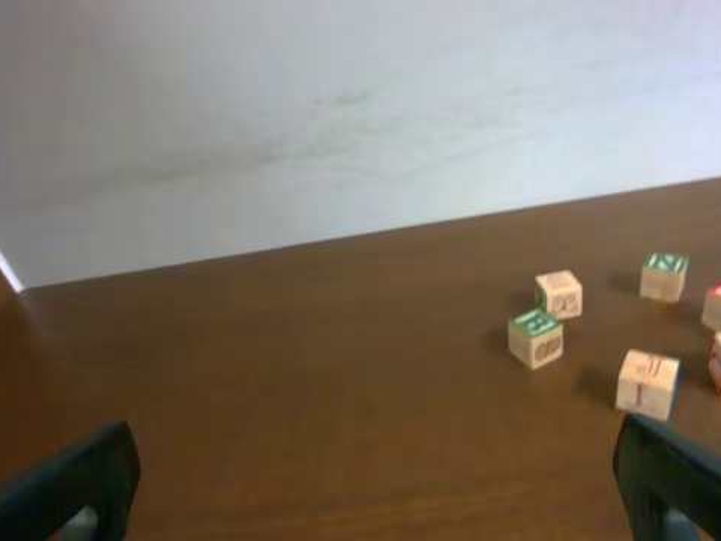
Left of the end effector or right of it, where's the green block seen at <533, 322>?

right

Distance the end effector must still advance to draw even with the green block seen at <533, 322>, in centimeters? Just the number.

25.4

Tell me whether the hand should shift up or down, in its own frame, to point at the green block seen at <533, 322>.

down

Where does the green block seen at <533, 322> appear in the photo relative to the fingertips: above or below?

above

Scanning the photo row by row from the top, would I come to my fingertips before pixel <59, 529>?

yes

